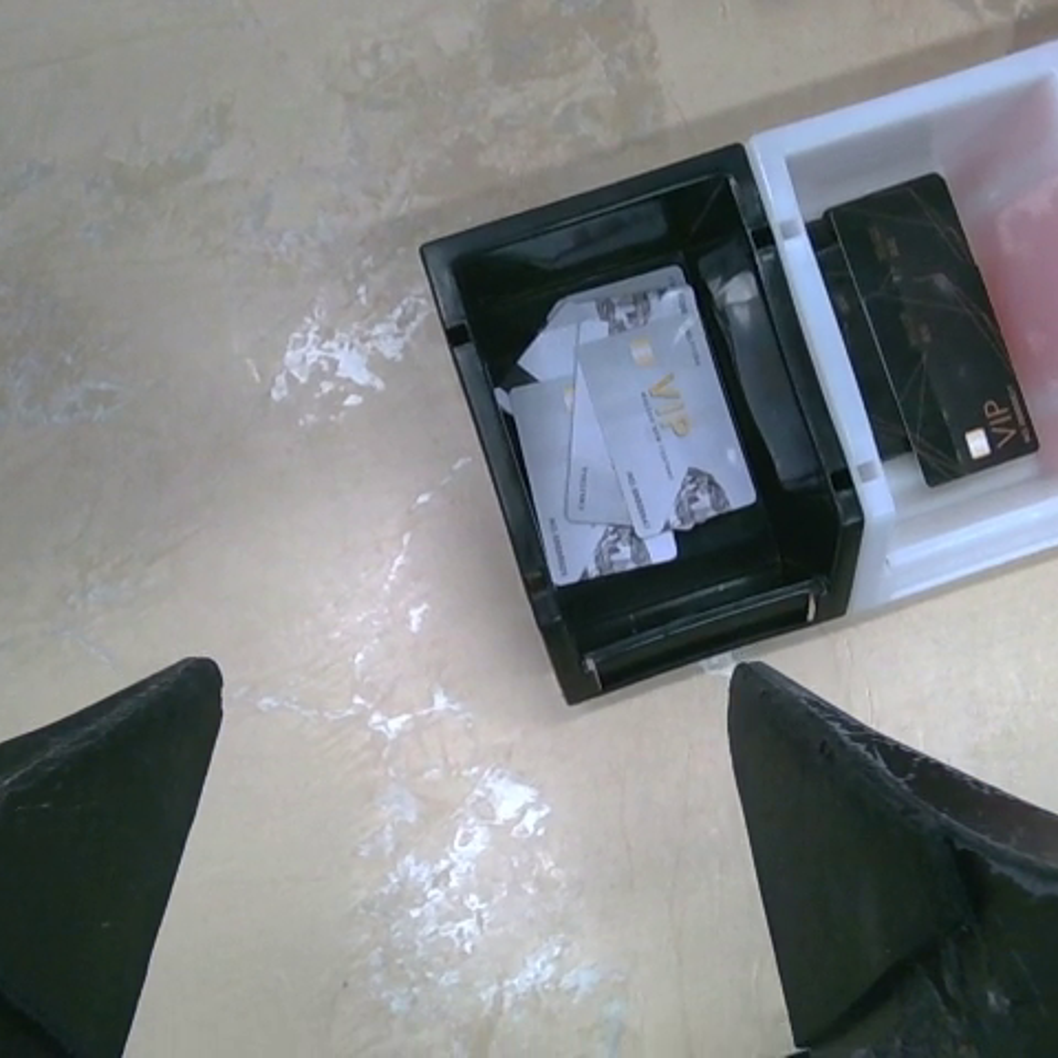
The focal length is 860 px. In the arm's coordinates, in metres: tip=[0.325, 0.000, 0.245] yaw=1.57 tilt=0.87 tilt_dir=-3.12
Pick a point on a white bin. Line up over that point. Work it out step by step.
White bin: pixel (1008, 131)
Spot straight below the gripper: (509, 614)
Offset right in the image ≈ 0.191 m
Offset up in the image ≈ 0.188 m
Image right, in the arm's axes = (cos(yaw), sin(yaw)) = (cos(1.57), sin(1.57)) = (0.001, 1.000)
Image up, in the arm's axes = (-sin(yaw), cos(yaw)) = (-1.000, 0.001)
Move = offset right · image right + offset up · image up = 0.191 · (0.001, 1.000) + 0.188 · (-1.000, 0.001) = (-0.188, 0.191) m
Target = tip + move = (0.325, 0.000) + (-0.188, 0.191) = (0.137, 0.191) m
Distance to move = √((-0.188)² + 0.191²) = 0.268 m
Lined up to begin with (within 0.02 m)? 0.268 ≥ 0.02, so no
